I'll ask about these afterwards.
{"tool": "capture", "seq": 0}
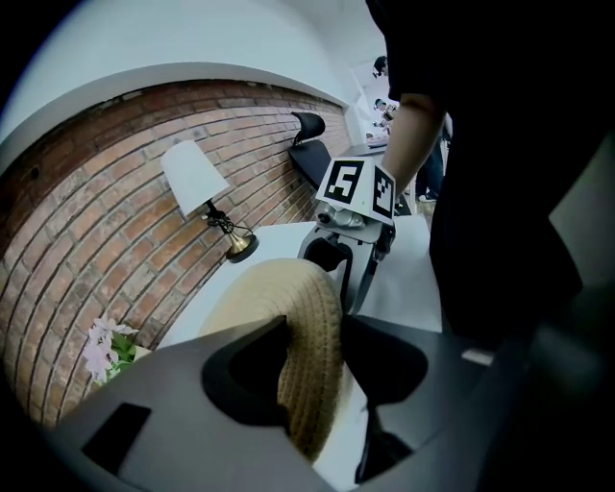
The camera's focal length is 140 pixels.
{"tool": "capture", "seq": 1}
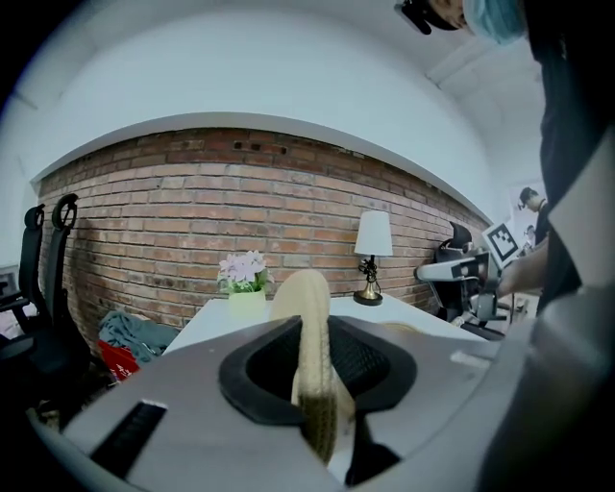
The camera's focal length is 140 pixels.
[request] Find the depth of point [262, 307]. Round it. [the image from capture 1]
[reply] 46 cm
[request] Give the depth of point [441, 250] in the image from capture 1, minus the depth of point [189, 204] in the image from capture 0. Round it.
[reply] 45 cm
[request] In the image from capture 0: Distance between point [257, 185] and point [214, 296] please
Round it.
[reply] 52 cm
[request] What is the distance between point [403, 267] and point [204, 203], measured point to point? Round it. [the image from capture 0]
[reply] 60 cm
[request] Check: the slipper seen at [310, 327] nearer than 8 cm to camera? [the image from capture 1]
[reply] No
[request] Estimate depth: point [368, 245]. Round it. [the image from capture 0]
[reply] 16 cm
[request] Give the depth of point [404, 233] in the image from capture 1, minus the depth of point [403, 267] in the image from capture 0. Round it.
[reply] 52 cm
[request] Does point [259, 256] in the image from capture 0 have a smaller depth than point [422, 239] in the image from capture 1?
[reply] Yes
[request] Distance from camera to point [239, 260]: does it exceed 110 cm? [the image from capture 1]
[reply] No
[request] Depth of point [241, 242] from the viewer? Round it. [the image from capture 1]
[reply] 54 cm
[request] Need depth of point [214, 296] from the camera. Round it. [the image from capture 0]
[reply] 37 cm
